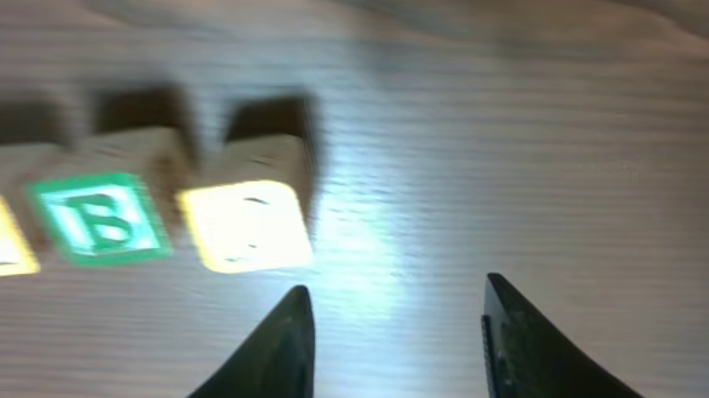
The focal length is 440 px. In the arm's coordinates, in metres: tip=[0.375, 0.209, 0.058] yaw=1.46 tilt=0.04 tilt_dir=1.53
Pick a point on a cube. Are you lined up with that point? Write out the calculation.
Cube: pixel (246, 199)
Where the gripper would land: (378, 174)
Gap right in the image: about -0.036 m
Gap up in the image: about 0.010 m, after correcting for the viewing angle (in raw pixels, the point is below the landing spot)
Image right, in the arm's axes = (cos(yaw), sin(yaw)) = (cos(1.46), sin(1.46)) = (0.111, 0.994)
Image up, in the arm's axes = (-sin(yaw), cos(yaw)) = (-0.994, 0.111)
Move = gap right * image right + gap up * image up = -0.036 * (0.111, 0.994) + 0.010 * (-0.994, 0.111) = (-0.014, -0.035) m
New position = tip + move = (0.375, 0.209) + (-0.014, -0.035) = (0.361, 0.174) m
Distance to move = sqrt((-0.014)^2 + (-0.035)^2) = 0.038 m
Lined up (within 0.02 m)? 0.038 >= 0.02, so no
